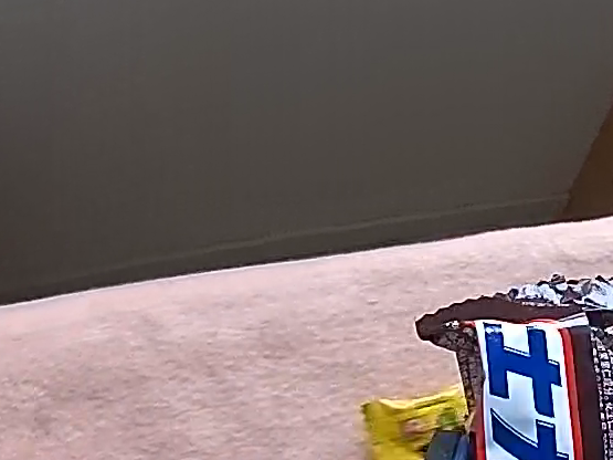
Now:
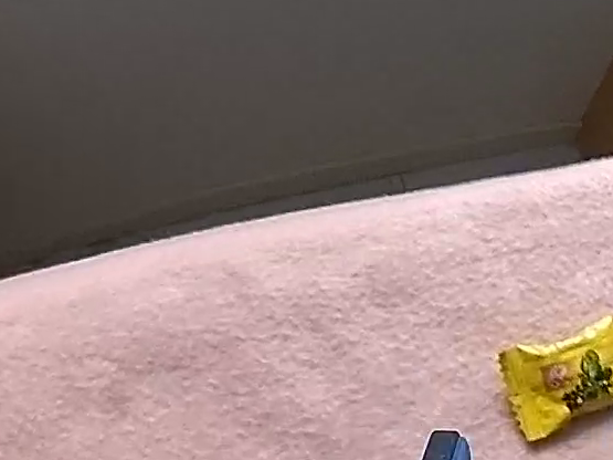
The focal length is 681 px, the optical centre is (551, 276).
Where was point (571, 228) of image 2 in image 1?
[451, 294]
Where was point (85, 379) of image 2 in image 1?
[19, 401]
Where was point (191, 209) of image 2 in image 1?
[184, 266]
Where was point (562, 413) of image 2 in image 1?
out of view
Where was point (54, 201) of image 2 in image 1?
[53, 249]
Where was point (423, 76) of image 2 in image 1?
[408, 147]
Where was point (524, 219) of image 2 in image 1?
[406, 285]
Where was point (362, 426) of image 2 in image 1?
out of view
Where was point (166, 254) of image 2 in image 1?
[95, 301]
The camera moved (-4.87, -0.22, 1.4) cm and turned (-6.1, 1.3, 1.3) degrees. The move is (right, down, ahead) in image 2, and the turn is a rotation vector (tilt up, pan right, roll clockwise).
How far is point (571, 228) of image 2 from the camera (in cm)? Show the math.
Same point in image 1: (451, 294)
Lens distortion: small
With the camera's turn undone = (451, 294) rotated by (6.1, -1.3, -1.3) degrees = (434, 224)
Parallax in x = 434 - 571 = -137 px
Pixels from centre = 434 - 551 = -117 px
Depth = (focal length · move right - pixels from centre · move ahead) / parallax = (681 · (-4.87) - (-117) · 1.4) / (-137) = (-3316.47 - (-163.8)) / (-137) = -3152.67 / (-137) = 23.0 cm
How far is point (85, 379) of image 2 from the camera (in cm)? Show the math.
Same point in image 1: (19, 401)
Lens distortion: too large to triangulate
Estimated depth ≈ 16.3 cm
